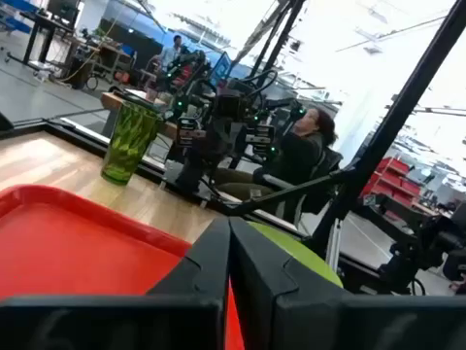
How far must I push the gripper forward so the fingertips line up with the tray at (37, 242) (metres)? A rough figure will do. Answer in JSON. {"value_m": 0.23}
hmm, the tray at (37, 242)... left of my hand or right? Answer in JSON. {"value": "left"}
